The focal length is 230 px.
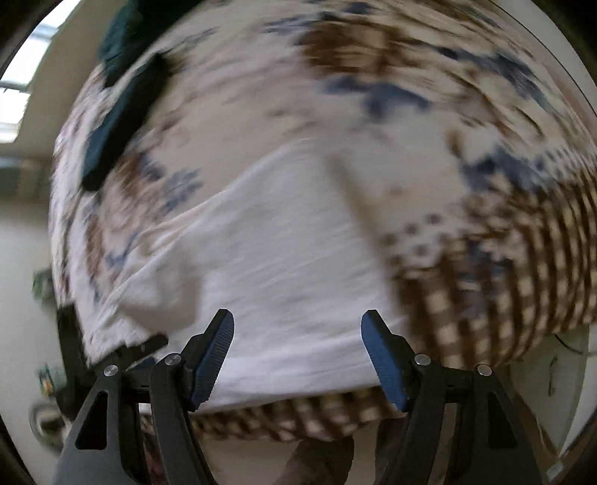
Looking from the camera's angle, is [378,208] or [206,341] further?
[378,208]

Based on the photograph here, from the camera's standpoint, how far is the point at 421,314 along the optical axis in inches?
6.61

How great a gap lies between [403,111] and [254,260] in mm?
196

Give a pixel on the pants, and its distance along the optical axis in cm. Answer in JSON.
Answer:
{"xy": [284, 254], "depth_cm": 18.6}

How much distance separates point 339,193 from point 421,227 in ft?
0.241

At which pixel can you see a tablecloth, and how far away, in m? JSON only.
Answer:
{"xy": [410, 93], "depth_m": 0.163}

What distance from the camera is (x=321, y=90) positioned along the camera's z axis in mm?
198

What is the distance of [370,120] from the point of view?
0.594 ft

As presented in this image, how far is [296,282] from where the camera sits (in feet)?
0.583

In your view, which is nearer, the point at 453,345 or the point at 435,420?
the point at 435,420

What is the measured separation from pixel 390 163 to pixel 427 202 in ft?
0.152

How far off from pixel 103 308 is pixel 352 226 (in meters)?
0.484

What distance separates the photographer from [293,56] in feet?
0.680

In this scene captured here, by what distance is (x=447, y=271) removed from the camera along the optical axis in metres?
0.159

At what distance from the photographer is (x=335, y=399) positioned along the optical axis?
19.4 centimetres

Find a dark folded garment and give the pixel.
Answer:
[119,112]

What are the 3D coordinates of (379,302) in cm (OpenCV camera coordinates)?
(6.3, 3.7, 16.4)

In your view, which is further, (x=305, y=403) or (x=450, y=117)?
(x=305, y=403)

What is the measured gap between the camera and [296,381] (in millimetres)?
189

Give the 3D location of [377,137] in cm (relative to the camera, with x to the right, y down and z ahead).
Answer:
(7.3, -10.5, 18.0)
